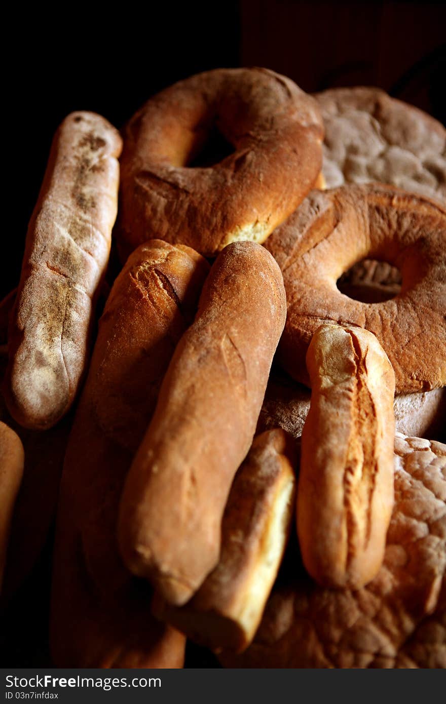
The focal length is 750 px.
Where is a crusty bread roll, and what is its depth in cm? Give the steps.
Pixel: (107, 462)
Edges: (89, 667), (149, 244)
Span in pixels = √((149 − 89)² + (667 − 244)²) = 427 px
Physical span ≈ 31.6 cm
Distance from the camera = focal length × physical span / span in pixels = 750 × 31.6 / 427 = 55.5 cm
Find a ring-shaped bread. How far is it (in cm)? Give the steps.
Pixel: (345, 245)
Edges: (311, 192), (440, 385)
Span in pixels = √((440 − 311)² + (385 − 192)²) = 232 px
Physical span ≈ 21.2 cm
Distance from the camera = focal length × physical span / span in pixels = 750 × 21.2 / 232 = 68.5 cm
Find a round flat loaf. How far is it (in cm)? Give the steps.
Pixel: (382, 142)
Edges: (314, 95), (445, 171)
Span in pixels = √((445 − 314)² + (171 − 95)²) = 151 px
Physical span ≈ 16.9 cm
Distance from the camera = focal length × physical span / span in pixels = 750 × 16.9 / 151 = 83.9 cm
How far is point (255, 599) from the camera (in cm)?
49.5
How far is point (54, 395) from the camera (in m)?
0.592
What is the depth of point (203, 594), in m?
0.485
